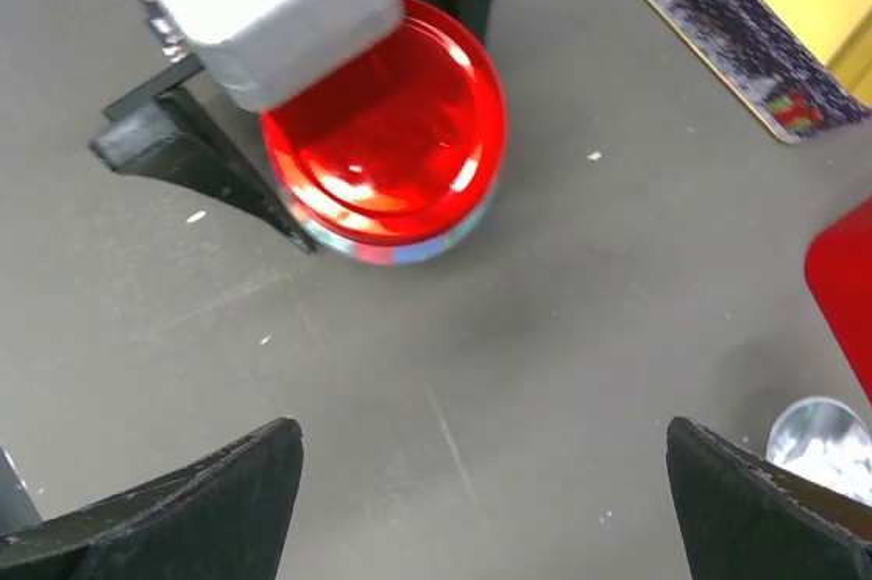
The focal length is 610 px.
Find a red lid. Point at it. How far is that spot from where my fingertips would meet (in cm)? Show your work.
Where the fingertips would meet: at (483, 432), depth ≈ 14.9 cm
Red lid: at (390, 148), depth ≈ 15.9 cm
Forward = object depth - fingertip depth = 15.9 - 14.9 = 1.0 cm
Right of the fingertips ≈ -2.4 cm
Down from the fingertips ≈ -7.2 cm
Distance = sqrt(forward^2 + right^2 + down^2) = sqrt(1.0^2 + (-2.4)^2 + (-7.2)^2) = 7.7 cm
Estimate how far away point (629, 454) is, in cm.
31.4
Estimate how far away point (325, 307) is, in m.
0.28
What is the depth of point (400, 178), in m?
0.16
